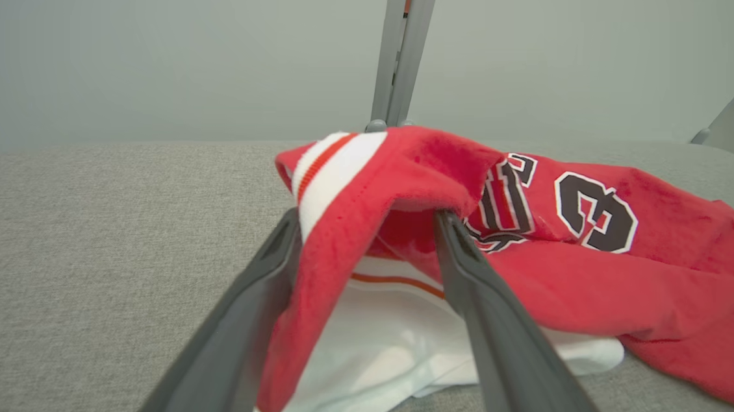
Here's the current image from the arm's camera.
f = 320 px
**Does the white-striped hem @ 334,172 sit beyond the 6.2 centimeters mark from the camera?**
yes

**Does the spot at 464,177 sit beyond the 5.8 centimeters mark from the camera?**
yes

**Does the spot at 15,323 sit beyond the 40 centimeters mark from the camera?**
no

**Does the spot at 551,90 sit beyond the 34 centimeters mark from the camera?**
yes

